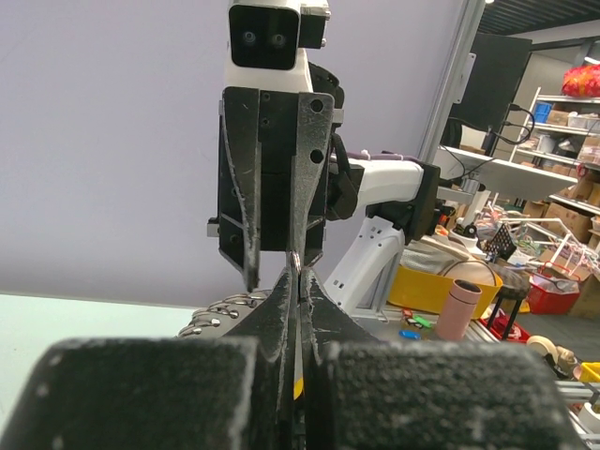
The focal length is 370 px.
Which one is closer to the lens, the surface at (562,91) or the surface at (192,186), in this image?

the surface at (192,186)

Which one is closer to the lens, the surface at (560,63) or the surface at (202,39), in this image?

the surface at (202,39)

Which one is closer to the lens, the surface at (532,294) or the surface at (367,76), in this image?

the surface at (367,76)

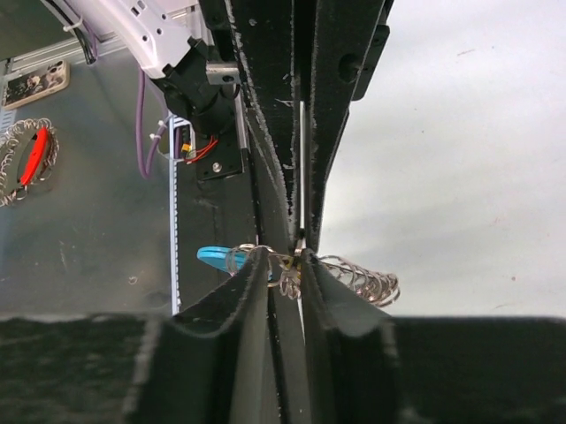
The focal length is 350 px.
Which one is closer to the lens, the surface at (315,145) or the surface at (463,104), in this image?

the surface at (315,145)

Which one is closer to the lens, the surface at (396,150) or the surface at (355,82), in this image?

the surface at (355,82)

Which one is closer to the lens, the surface at (505,141) or the surface at (144,168), in this image?

the surface at (505,141)

